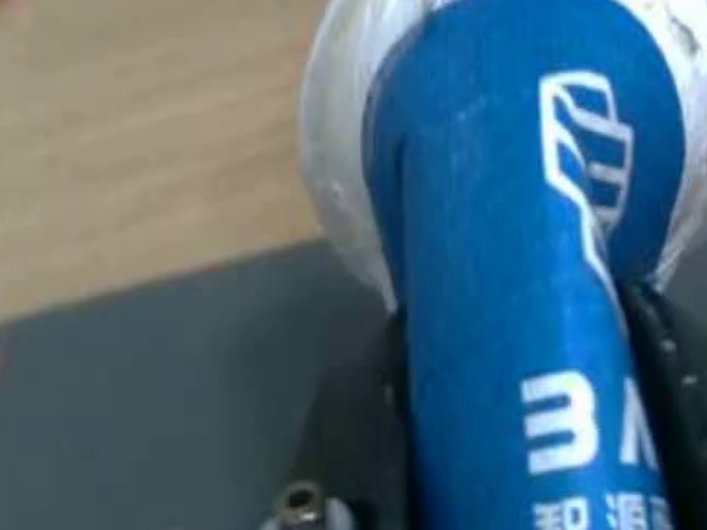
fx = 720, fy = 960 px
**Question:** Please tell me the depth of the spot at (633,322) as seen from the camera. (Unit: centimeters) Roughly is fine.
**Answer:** 11 cm

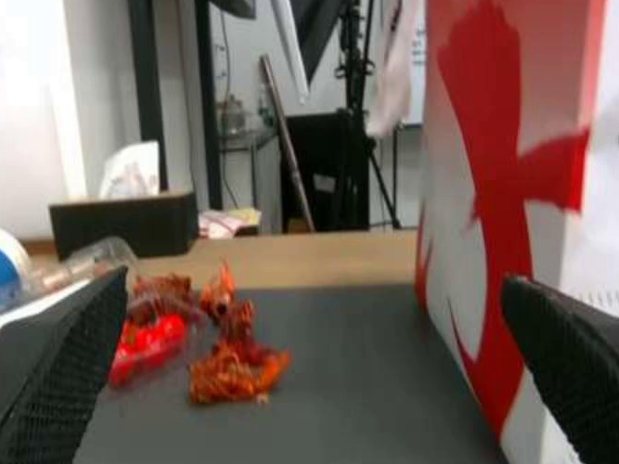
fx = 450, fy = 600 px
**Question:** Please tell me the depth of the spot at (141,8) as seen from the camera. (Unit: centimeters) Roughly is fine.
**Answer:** 84 cm

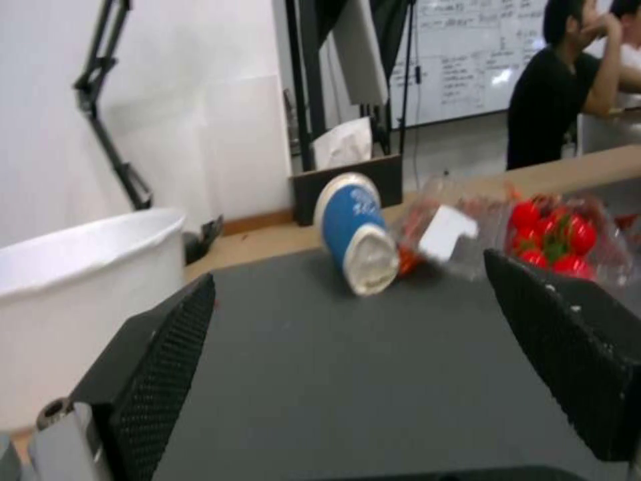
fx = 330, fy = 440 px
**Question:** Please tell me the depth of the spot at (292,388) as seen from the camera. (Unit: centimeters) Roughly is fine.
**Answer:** 24 cm

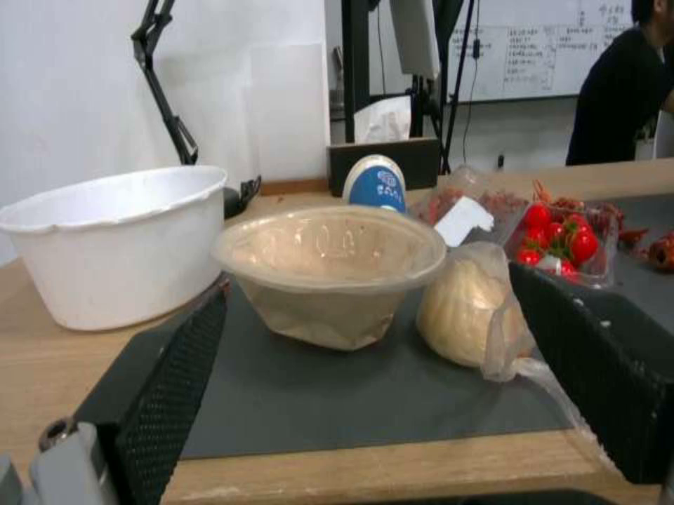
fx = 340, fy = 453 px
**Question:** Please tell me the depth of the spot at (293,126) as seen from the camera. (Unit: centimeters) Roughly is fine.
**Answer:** 72 cm

